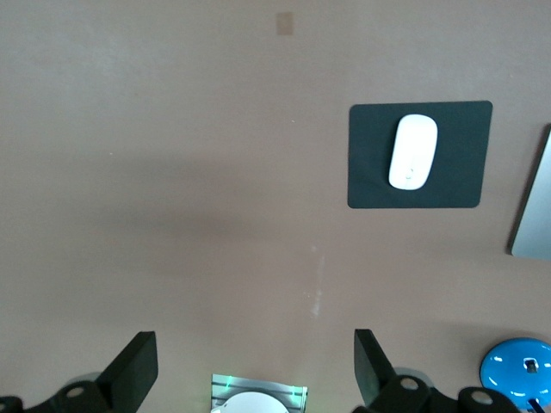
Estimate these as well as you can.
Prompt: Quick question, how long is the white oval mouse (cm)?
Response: Approx. 11.2 centimetres.

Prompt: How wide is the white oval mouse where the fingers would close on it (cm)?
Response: Approx. 6.1 centimetres.

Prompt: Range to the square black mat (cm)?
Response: Approx. 50.6 centimetres.

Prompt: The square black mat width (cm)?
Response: Approx. 20.7 centimetres.

